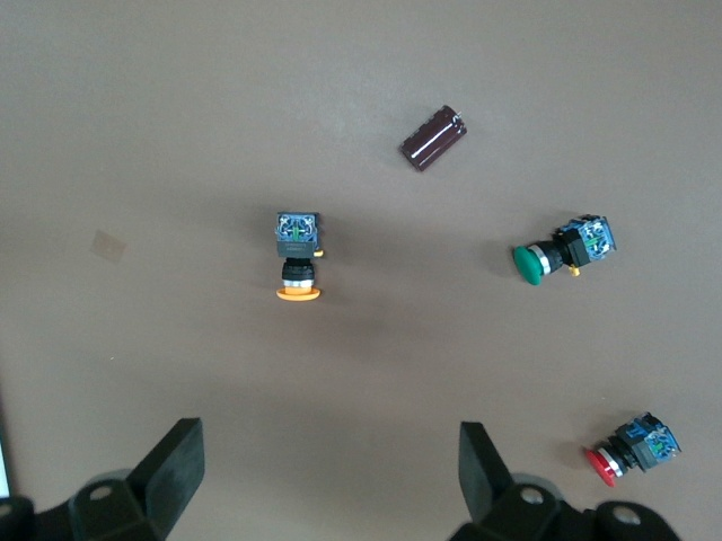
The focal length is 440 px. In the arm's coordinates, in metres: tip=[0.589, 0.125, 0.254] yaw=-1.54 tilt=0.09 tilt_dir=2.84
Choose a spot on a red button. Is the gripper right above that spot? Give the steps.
Red button: pixel (632, 450)
Where the gripper would land: (358, 279)
Gap right in the picture ≈ 0.266 m
Gap up in the picture ≈ -0.168 m
Picture right, in the arm's axes = (cos(yaw), sin(yaw)) = (cos(-1.54), sin(-1.54)) = (0.031, -1.000)
Picture up, in the arm's axes = (-sin(yaw), cos(yaw)) = (1.000, 0.031)
Move = gap right * picture right + gap up * picture up = 0.266 * (0.031, -1.000) + (-0.168) * (1.000, 0.031) = (-0.160, -0.271) m
Target = tip + move = (0.589, 0.125) + (-0.160, -0.271) = (0.429, -0.146) m
Distance to move = sqrt((-0.160)^2 + (-0.271)^2) = 0.315 m
Lined up (within 0.02 m)? 0.315 >= 0.02, so no
